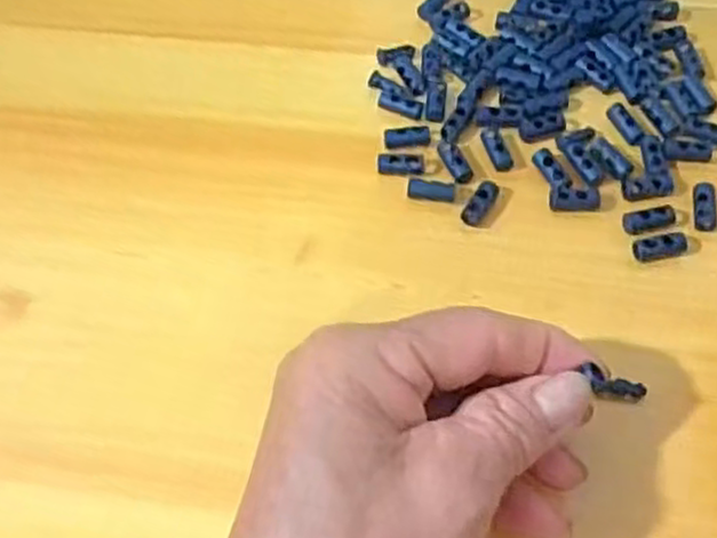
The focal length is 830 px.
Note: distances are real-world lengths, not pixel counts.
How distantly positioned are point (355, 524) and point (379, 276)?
0.119 metres

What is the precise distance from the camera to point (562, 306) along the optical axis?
0.294 meters

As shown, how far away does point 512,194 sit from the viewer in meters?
0.315

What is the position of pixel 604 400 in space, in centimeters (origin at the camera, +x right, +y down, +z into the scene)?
(8.1, 4.3, 27.6)

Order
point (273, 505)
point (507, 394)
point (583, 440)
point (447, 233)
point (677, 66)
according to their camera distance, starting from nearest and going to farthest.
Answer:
point (273, 505)
point (507, 394)
point (583, 440)
point (447, 233)
point (677, 66)

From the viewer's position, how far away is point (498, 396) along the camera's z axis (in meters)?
0.230

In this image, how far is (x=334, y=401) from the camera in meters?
0.207

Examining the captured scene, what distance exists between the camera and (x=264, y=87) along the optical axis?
0.361 metres

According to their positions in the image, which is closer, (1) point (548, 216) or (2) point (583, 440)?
(2) point (583, 440)

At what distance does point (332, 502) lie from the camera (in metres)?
0.196

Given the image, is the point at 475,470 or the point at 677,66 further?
the point at 677,66

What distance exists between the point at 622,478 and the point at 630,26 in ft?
0.634

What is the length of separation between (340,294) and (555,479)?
9.6 cm

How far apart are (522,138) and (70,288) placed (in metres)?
0.179

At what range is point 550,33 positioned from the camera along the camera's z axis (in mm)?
351

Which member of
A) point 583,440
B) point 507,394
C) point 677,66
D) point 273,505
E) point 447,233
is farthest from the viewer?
point 677,66

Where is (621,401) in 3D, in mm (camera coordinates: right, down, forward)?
(87, 44, 276)

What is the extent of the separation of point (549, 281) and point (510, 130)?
0.067 meters

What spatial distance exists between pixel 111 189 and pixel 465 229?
5.58 inches

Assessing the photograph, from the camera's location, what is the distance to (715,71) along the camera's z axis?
34.6cm

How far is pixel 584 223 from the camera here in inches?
12.19

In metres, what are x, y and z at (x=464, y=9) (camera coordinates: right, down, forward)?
(0.046, -0.113, 0.362)
